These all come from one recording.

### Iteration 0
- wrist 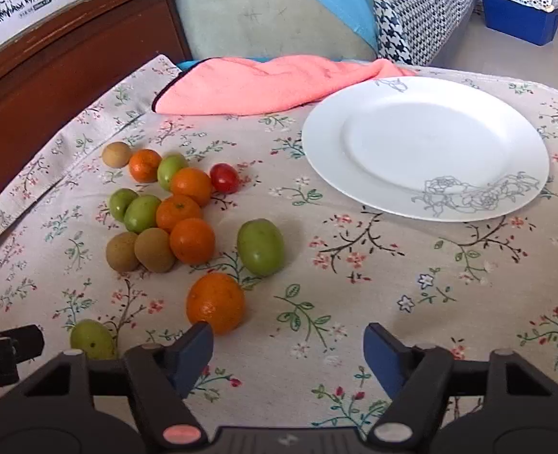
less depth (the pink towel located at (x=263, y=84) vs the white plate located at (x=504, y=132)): the white plate
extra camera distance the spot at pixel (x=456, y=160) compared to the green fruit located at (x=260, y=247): 48 millimeters

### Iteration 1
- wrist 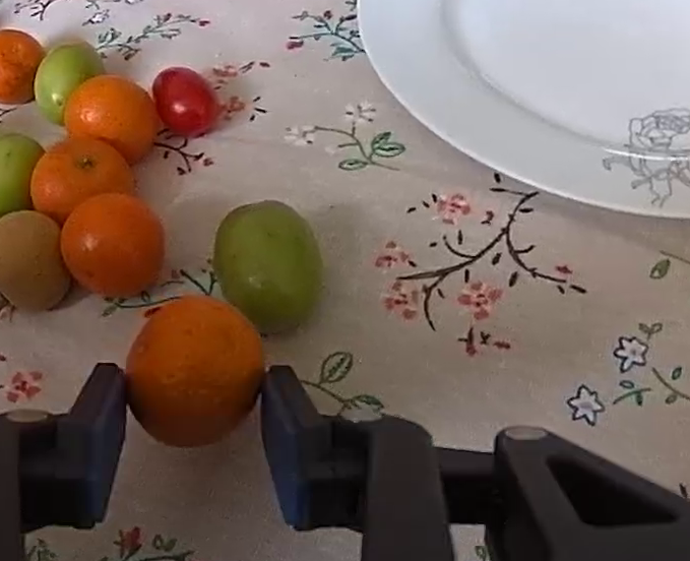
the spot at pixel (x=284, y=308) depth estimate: 189 millimeters
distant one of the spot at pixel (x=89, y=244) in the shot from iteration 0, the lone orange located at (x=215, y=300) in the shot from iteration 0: the spot at pixel (x=89, y=244) in the shot from iteration 0
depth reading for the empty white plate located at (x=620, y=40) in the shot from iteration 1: 253 millimeters

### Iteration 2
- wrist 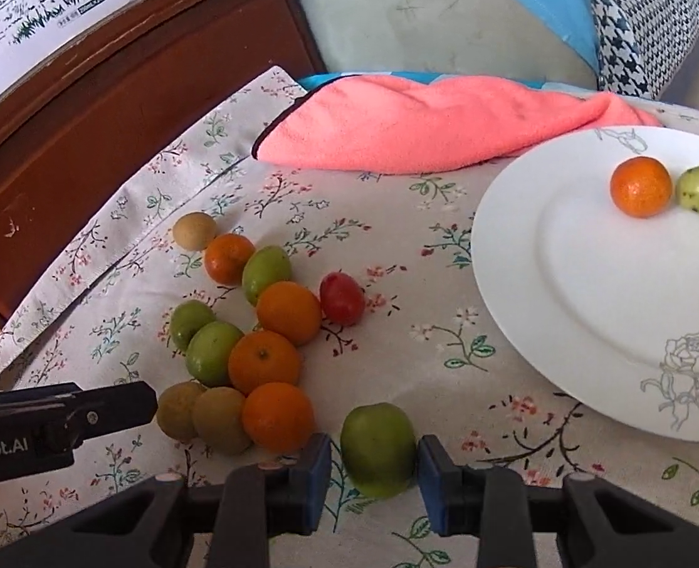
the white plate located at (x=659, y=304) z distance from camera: 171 millimeters

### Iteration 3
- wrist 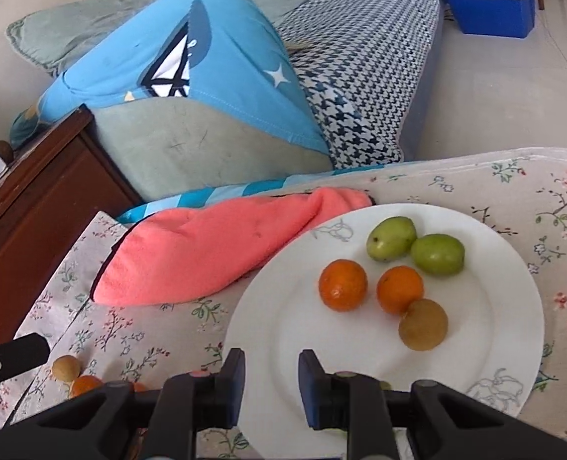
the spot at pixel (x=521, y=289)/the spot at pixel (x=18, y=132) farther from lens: the spot at pixel (x=18, y=132)
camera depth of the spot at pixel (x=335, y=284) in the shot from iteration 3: 227 millimeters
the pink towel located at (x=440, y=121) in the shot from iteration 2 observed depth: 293 millimeters
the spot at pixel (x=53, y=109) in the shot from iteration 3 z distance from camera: 490 millimeters
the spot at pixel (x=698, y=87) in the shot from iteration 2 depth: 809 millimeters
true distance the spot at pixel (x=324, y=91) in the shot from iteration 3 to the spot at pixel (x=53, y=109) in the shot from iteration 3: 420 millimeters
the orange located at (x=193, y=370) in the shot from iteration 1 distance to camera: 134 millimeters
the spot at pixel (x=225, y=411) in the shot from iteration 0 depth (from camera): 162 millimeters
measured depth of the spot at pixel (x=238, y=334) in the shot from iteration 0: 190 millimeters
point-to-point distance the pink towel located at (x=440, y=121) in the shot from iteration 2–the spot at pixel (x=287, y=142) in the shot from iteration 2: 115 millimeters
